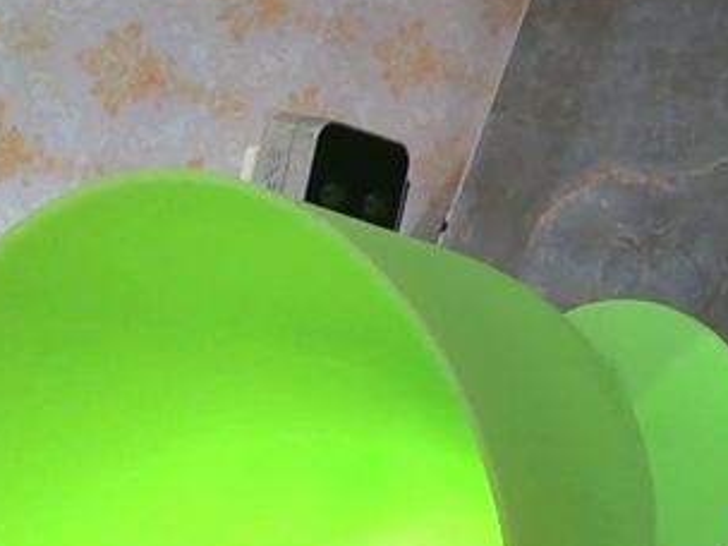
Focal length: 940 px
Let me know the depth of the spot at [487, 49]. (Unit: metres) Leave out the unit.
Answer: 0.720
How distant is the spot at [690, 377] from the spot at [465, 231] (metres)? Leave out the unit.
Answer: 0.422
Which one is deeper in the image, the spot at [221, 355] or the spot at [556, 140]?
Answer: spot at [556, 140]
